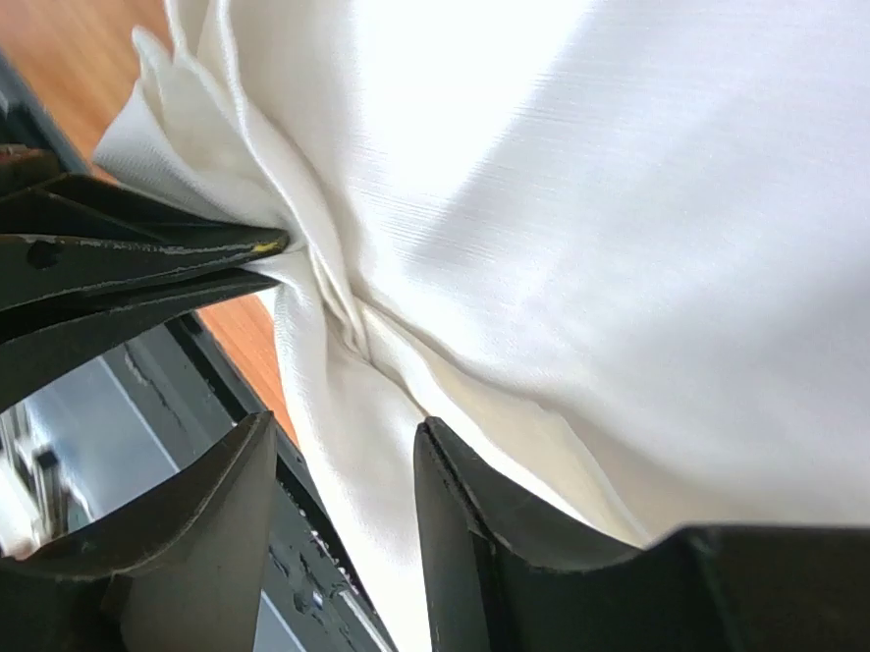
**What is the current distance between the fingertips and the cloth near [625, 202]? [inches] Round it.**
Roughly 3 in.

